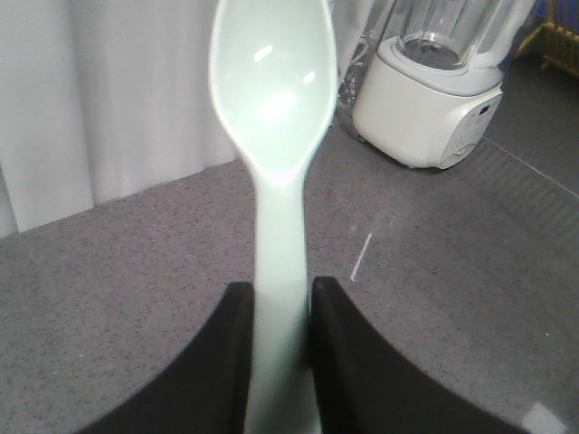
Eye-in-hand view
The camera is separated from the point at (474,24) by 29in.
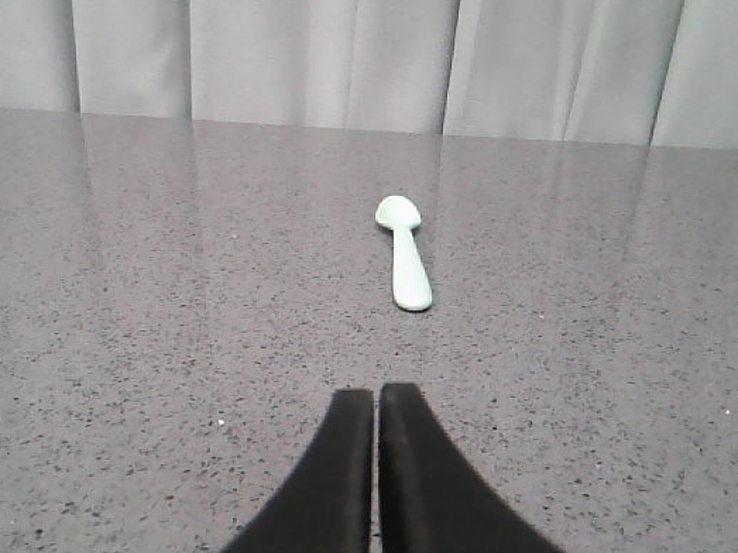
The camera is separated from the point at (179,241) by 18in.
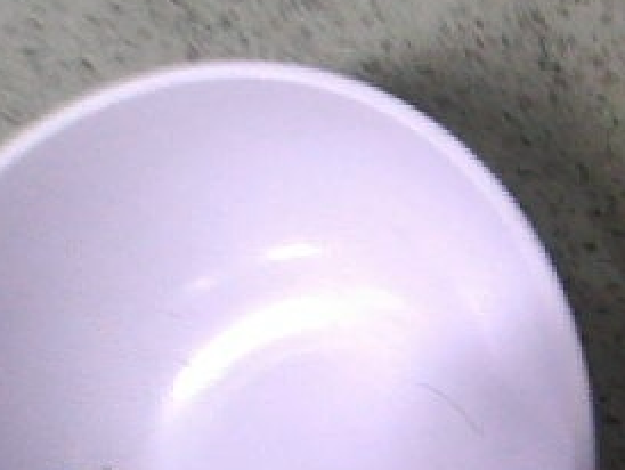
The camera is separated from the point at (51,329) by 8in.
